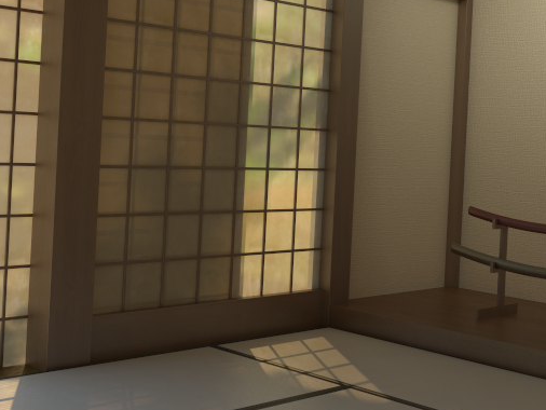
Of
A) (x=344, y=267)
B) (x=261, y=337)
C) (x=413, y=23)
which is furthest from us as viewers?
(x=413, y=23)

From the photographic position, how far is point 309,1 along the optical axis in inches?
229

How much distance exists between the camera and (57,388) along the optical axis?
169 inches

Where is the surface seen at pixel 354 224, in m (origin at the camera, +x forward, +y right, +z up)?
(6.29, 0.53, -0.13)

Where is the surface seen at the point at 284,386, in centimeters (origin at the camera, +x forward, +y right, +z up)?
(456, 5, -85)

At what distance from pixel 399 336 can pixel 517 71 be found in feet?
7.19

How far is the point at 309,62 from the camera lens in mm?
5871

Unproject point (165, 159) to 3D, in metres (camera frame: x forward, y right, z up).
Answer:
(5.13, -0.58, 0.25)

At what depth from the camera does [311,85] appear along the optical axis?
232 inches

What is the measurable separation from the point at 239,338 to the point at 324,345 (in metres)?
0.49

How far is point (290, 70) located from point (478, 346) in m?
1.93

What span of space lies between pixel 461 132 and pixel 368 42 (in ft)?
3.80

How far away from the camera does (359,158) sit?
20.6 ft

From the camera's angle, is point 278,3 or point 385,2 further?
point 385,2

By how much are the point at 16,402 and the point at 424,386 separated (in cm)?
192

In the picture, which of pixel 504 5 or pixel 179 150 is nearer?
pixel 179 150

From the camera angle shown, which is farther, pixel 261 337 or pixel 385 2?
pixel 385 2

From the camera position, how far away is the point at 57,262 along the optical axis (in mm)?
4592

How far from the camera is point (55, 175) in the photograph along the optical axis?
4537 millimetres

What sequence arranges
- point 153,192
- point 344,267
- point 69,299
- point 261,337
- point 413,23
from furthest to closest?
point 413,23
point 344,267
point 261,337
point 153,192
point 69,299

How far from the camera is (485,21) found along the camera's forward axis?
687 centimetres

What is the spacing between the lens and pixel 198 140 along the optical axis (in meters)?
5.28

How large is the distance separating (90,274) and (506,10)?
12.1 ft
